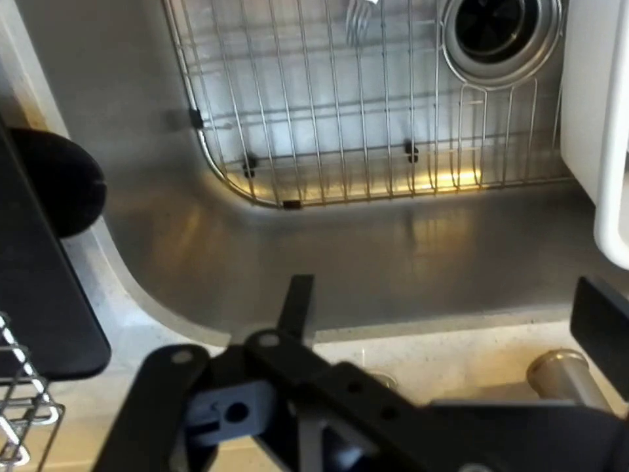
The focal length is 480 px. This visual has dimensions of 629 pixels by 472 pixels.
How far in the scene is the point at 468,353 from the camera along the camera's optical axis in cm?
40.9

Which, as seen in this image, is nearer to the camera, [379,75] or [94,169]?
[94,169]

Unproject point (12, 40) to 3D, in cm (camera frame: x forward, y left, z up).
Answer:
(28.5, 16.9, 11.0)

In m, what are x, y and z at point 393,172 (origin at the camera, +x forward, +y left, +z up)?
(0.571, -0.095, 0.077)

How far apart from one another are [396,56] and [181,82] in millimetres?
226

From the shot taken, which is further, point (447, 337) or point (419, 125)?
point (419, 125)

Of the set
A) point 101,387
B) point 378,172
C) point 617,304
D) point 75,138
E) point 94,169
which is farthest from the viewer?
point 378,172

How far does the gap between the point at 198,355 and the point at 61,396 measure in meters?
0.40

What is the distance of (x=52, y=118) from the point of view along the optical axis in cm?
31.8

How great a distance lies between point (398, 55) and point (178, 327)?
1.133 ft

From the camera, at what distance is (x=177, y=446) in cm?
8.5

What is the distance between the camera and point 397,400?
0.09 m

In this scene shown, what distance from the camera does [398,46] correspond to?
496 mm

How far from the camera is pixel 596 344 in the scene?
0.455 feet

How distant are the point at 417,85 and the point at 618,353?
1.441ft

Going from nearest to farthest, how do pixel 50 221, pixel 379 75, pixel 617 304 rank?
pixel 617 304, pixel 50 221, pixel 379 75

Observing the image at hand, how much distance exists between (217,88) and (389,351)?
32.4cm

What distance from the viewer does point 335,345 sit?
0.41 m

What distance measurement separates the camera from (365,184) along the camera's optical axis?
0.58 meters

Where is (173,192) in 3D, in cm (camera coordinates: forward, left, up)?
(49.5, 14.0, 4.4)

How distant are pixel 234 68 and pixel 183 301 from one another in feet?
0.81

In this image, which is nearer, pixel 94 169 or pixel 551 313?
pixel 94 169

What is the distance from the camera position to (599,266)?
0.44m
